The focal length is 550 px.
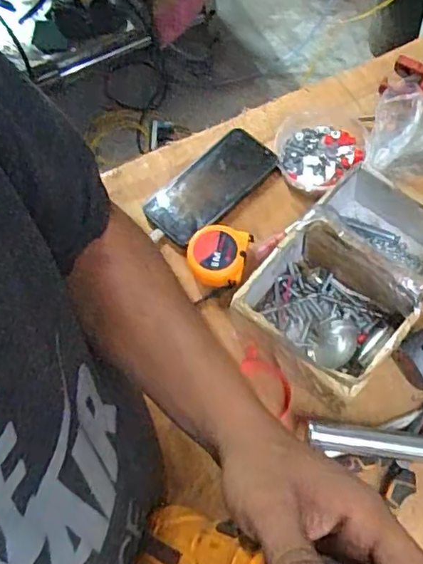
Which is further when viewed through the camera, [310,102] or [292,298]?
[310,102]

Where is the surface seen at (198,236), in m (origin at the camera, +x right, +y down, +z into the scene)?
(-0.014, -0.051, 0.609)

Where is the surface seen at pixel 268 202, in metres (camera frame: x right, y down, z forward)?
(0.069, -0.096, 0.655)

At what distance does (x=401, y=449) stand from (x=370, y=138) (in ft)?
1.169

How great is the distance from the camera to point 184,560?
33.6cm

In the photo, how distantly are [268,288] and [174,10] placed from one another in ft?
3.780

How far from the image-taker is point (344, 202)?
64.4 cm

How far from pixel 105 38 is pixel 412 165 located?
3.844 feet

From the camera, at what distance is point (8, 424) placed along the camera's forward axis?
0.270 metres

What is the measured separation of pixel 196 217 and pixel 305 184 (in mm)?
136

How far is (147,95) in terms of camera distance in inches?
69.96

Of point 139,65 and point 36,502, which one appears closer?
point 36,502

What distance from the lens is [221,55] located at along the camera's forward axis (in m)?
1.619

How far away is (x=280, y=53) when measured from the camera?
67.21 inches

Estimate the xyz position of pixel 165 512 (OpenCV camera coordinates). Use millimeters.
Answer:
(-32, 162, 407)

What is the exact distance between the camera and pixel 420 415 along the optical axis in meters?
0.539

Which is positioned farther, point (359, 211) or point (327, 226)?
point (359, 211)

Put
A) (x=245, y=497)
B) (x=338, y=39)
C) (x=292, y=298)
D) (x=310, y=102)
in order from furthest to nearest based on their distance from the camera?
(x=338, y=39) → (x=310, y=102) → (x=292, y=298) → (x=245, y=497)

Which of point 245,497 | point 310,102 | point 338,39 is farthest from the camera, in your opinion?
point 338,39

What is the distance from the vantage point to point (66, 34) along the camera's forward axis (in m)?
1.527

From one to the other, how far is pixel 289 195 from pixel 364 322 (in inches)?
6.96

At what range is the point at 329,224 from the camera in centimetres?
54.1

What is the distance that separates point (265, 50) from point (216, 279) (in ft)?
4.668
